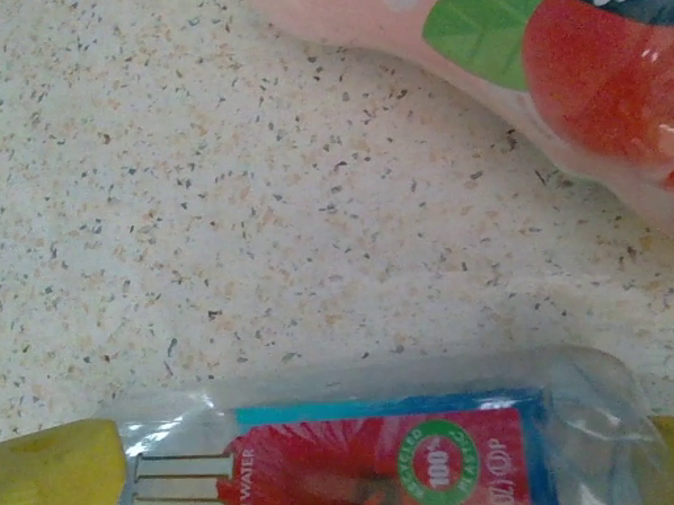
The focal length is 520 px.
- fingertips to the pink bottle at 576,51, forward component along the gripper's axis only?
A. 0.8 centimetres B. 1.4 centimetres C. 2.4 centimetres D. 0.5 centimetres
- C
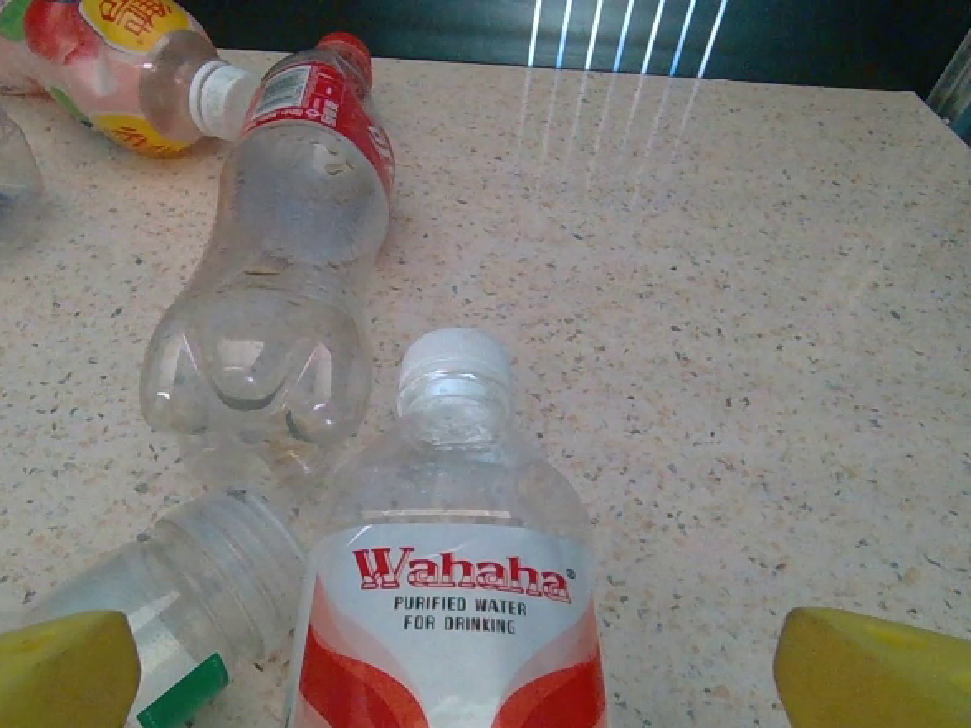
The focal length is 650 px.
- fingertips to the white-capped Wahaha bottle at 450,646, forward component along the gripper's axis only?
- 1.1 centimetres
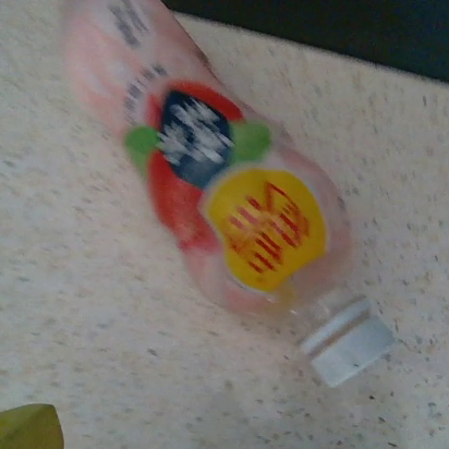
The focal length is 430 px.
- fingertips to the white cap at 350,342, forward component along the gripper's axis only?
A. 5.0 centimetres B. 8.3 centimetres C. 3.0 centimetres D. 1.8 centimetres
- A
